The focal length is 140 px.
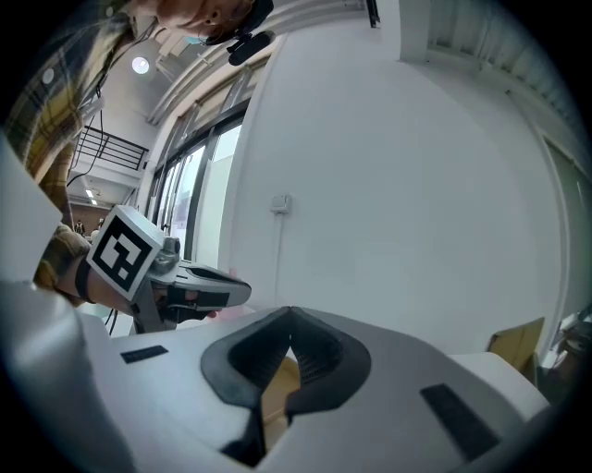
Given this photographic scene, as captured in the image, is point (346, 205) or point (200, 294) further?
point (346, 205)

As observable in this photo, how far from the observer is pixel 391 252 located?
43.6 centimetres

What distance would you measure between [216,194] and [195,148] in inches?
47.62

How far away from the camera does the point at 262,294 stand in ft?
2.046

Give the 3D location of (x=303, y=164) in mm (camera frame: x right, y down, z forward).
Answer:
(45, -335, 609)

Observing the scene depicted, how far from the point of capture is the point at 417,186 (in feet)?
1.355

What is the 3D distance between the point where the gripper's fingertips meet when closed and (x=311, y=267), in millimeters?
453

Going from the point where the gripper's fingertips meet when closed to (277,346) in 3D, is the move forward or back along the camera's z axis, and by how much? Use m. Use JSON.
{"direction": "back", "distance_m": 0.018}

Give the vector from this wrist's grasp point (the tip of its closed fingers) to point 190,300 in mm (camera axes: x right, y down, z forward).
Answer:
(-110, 19, 21)

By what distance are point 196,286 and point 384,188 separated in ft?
2.005

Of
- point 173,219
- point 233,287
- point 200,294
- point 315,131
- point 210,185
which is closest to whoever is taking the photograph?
point 200,294

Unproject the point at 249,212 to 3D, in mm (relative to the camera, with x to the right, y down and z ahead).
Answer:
(-235, -123, 703)

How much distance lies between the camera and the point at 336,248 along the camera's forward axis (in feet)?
1.698

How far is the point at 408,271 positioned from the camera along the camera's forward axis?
0.405 m

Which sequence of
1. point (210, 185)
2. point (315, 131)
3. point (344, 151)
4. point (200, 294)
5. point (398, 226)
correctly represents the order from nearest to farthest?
point (200, 294) → point (398, 226) → point (344, 151) → point (315, 131) → point (210, 185)

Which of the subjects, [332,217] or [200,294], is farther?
[332,217]

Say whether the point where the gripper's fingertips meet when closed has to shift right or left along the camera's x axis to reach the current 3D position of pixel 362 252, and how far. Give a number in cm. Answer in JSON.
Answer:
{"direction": "right", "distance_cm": 25.5}

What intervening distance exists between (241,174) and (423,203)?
90.1cm

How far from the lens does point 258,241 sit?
0.662 m

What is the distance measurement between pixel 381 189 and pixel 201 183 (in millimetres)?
1782

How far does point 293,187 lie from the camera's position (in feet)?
2.030

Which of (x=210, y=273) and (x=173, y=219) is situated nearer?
(x=210, y=273)

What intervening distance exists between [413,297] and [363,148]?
0.620 metres

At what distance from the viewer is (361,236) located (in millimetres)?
485

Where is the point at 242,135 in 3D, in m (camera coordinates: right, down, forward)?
(-0.344, -0.678, 0.783)

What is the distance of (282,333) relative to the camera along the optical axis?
0.094 metres

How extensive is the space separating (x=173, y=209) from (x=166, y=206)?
314mm
